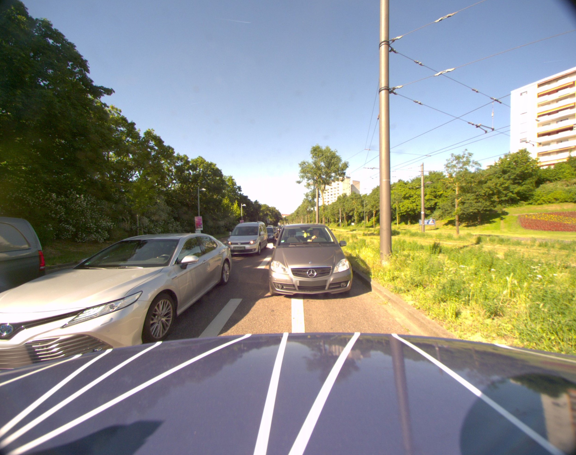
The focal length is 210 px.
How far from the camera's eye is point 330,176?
57.8 ft

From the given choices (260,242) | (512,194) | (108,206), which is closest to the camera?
(260,242)

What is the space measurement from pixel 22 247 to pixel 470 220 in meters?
50.4

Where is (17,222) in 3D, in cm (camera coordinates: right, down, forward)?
(-1502, -29, 1157)

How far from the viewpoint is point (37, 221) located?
12.3 m

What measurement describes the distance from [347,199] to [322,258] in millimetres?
55952

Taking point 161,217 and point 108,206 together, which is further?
point 161,217

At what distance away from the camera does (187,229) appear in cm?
2789

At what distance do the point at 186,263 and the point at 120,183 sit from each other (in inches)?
838

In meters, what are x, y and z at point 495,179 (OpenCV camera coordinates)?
(30.33, -7.01, 31.23)

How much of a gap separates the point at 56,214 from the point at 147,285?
653 inches

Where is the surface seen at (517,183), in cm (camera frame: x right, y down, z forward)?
(4207, -814, 3916)

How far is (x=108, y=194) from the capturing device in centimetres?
2131

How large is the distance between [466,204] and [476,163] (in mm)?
19031

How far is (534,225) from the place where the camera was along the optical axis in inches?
1142

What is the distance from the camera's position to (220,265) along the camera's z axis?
5.32 meters

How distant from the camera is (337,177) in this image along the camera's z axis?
1792 centimetres

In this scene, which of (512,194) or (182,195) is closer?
(182,195)

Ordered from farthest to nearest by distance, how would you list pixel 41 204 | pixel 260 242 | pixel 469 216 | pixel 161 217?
1. pixel 469 216
2. pixel 161 217
3. pixel 41 204
4. pixel 260 242

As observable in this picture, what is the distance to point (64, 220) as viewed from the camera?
1348 centimetres

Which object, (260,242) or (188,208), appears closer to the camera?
(260,242)

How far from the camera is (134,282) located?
9.75 ft

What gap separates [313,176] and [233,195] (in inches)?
1625
